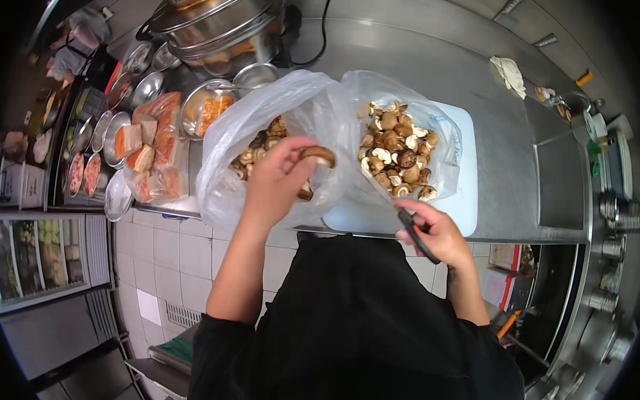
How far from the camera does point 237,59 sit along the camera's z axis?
0.45 m

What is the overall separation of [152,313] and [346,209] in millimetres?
2200

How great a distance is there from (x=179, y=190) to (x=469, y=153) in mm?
744

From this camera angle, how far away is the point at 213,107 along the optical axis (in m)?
0.47

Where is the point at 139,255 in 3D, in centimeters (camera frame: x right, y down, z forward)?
(-165.5, 49.1, 149.3)

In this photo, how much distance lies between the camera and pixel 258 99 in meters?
0.29

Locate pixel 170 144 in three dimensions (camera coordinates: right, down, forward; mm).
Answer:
(-356, -136, 431)

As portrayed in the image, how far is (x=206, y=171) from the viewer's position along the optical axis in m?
0.29

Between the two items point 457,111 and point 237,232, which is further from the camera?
point 457,111

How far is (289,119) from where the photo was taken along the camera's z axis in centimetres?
34.7

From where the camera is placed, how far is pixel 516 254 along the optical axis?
1013mm

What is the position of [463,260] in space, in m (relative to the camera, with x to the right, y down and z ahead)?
(0.224, 0.093, 0.284)

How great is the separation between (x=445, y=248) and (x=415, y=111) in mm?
346

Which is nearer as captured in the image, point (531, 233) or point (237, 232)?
point (237, 232)

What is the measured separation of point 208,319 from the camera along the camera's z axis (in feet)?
0.96

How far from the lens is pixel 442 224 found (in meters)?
0.30

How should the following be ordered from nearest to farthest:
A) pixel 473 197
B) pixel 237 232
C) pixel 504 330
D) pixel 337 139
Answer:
pixel 237 232 → pixel 337 139 → pixel 473 197 → pixel 504 330

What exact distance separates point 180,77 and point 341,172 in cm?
72.8

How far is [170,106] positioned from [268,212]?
456 millimetres

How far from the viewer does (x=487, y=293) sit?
4.050ft

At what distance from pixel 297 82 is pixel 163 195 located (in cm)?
41.6

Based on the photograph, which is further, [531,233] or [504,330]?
[504,330]

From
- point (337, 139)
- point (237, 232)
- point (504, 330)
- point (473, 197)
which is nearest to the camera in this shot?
point (237, 232)
